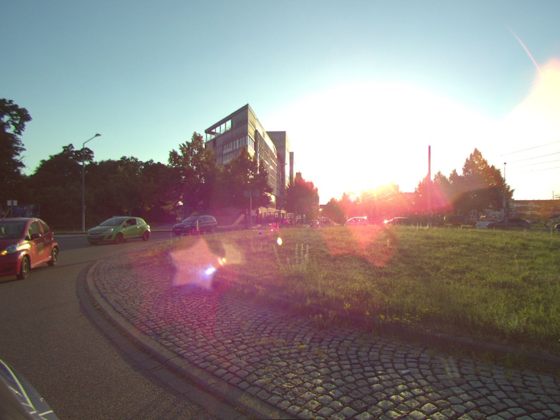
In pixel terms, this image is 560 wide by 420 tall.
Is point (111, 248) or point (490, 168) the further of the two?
point (490, 168)

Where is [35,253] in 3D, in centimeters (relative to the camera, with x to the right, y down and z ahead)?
(-637, 109, 940)

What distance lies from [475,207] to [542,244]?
63077 mm

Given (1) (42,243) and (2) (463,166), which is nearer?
(1) (42,243)

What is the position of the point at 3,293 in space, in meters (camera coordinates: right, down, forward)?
(-5.36, 1.57, 7.02)

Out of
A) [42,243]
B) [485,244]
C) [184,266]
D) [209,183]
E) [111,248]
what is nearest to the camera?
[184,266]

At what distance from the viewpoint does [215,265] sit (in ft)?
27.5

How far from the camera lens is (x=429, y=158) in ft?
118

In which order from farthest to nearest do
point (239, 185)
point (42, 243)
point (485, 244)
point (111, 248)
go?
1. point (239, 185)
2. point (111, 248)
3. point (485, 244)
4. point (42, 243)

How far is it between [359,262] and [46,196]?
2502 inches

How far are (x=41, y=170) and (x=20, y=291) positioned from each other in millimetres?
66075

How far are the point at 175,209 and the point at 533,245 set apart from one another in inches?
1660

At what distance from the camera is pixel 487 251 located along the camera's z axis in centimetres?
1042

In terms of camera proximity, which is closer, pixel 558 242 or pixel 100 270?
pixel 100 270

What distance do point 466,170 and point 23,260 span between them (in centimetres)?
7410

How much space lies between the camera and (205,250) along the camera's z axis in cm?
1243

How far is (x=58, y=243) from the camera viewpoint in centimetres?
1126

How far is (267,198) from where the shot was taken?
5623 cm

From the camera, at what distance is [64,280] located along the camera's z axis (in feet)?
27.2

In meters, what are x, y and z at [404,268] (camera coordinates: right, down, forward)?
(2.75, 1.27, 7.63)

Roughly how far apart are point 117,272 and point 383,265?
6.48m

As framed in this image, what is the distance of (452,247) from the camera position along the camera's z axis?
11573mm

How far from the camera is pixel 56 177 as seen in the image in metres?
60.5
